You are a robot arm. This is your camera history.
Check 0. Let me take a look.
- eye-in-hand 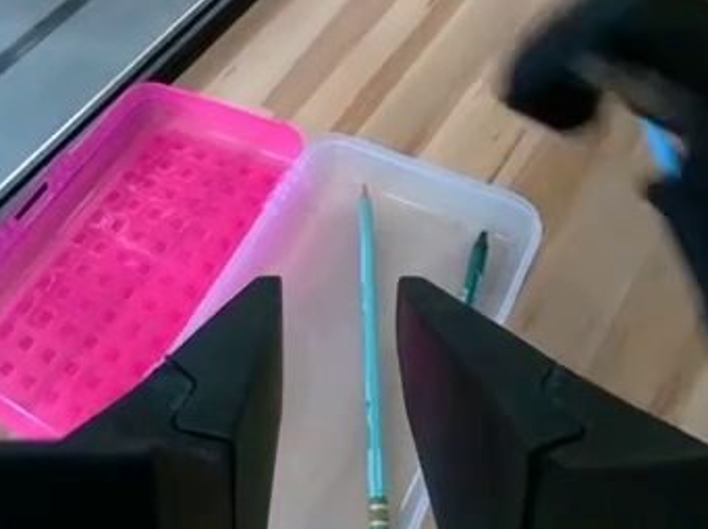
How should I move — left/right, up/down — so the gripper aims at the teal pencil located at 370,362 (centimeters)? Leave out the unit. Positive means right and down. 3.1, 13.8
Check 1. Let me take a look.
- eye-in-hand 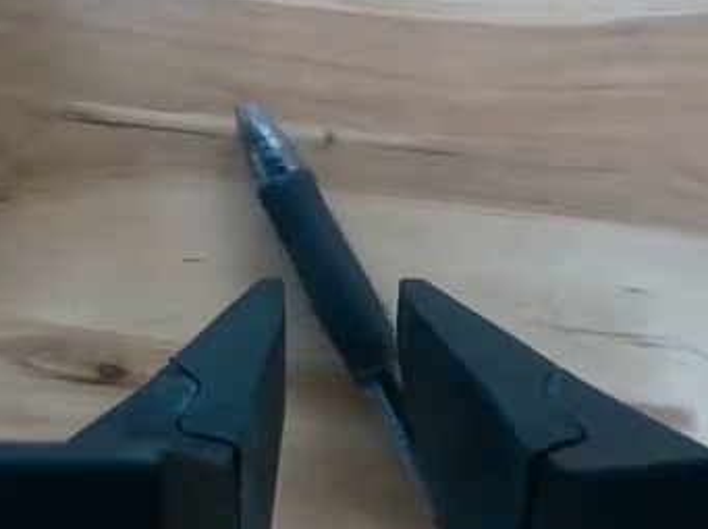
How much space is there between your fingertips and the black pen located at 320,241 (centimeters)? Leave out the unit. 1.4
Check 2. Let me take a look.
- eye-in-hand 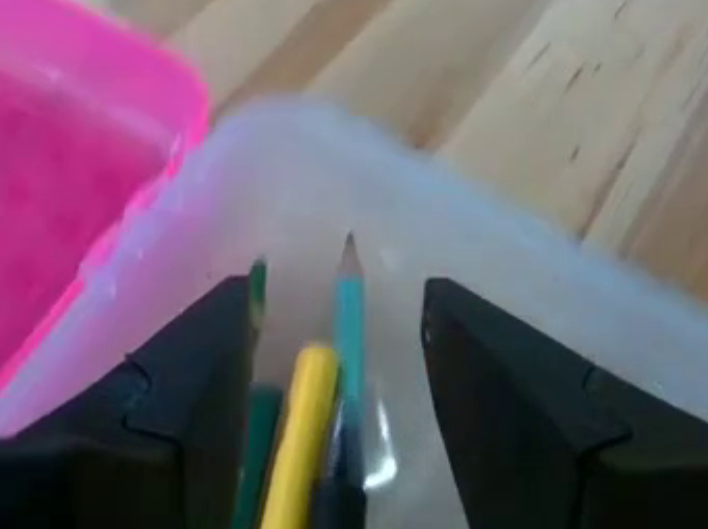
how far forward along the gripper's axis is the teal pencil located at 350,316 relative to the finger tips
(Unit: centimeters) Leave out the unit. 4.4
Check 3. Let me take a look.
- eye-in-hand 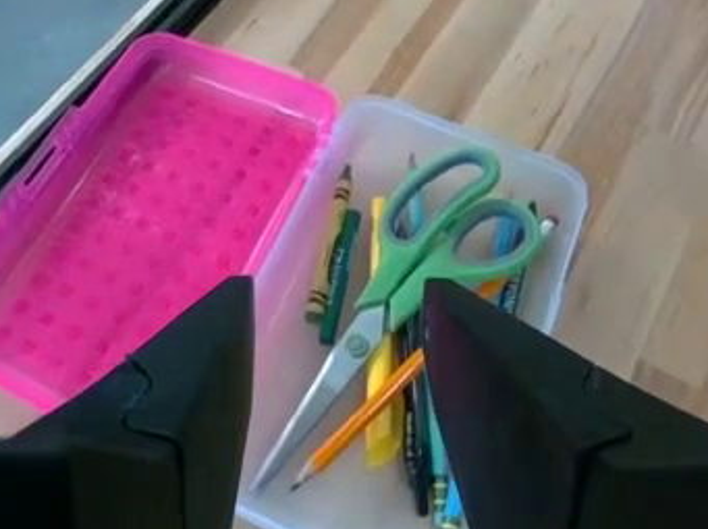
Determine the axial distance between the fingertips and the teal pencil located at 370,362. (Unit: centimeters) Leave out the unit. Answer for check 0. 19.4
